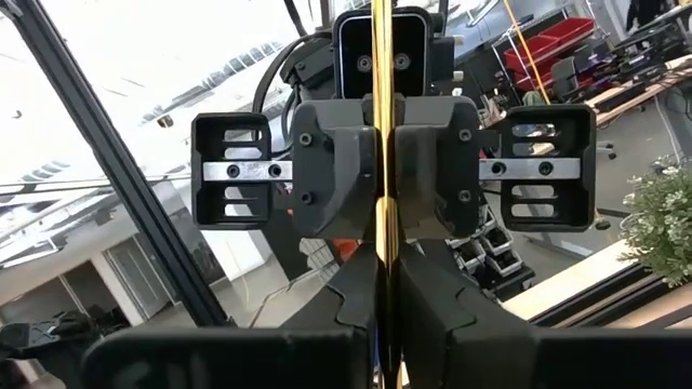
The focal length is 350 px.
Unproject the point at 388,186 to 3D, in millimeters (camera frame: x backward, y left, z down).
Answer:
(-97, -11, -3)

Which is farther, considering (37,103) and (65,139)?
(65,139)

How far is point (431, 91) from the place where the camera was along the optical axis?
0.605ft

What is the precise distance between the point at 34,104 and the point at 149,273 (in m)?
2.526

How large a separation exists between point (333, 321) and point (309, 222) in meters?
0.093

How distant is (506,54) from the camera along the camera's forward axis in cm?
453.4

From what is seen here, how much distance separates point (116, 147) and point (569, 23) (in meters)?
5.405

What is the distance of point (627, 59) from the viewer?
2.360 m

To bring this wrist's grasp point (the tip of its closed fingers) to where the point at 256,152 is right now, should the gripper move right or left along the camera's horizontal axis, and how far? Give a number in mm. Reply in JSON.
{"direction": "left", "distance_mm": 58}

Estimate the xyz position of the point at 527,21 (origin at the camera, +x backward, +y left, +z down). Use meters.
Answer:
(-4.491, -2.322, -2.279)

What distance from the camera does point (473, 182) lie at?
0.477ft

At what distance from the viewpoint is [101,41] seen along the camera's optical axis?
292.1cm

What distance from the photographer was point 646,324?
51.1 centimetres

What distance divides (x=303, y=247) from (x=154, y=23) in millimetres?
2361

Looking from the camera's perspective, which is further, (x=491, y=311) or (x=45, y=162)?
(x=45, y=162)

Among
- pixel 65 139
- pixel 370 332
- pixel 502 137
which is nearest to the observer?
pixel 370 332

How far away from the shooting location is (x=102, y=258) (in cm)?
456.7

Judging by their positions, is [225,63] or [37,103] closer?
[37,103]

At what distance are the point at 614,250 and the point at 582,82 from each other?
3.596 metres

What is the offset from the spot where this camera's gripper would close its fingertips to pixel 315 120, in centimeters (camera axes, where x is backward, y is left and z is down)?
(-4.2, 2.5, -5.1)

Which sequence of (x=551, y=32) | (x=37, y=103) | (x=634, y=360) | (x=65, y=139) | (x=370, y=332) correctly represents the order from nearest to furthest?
(x=634, y=360)
(x=370, y=332)
(x=37, y=103)
(x=65, y=139)
(x=551, y=32)

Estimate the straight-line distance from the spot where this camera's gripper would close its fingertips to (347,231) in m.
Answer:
0.024

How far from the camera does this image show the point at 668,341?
0.112ft

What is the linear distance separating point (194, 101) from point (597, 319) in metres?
4.252

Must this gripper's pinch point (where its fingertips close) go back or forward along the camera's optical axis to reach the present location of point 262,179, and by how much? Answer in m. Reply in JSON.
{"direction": "forward", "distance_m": 0.062}

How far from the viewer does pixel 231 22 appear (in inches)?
133.27

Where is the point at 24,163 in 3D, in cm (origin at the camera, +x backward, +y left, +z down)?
(-331.3, 309.3, -31.8)
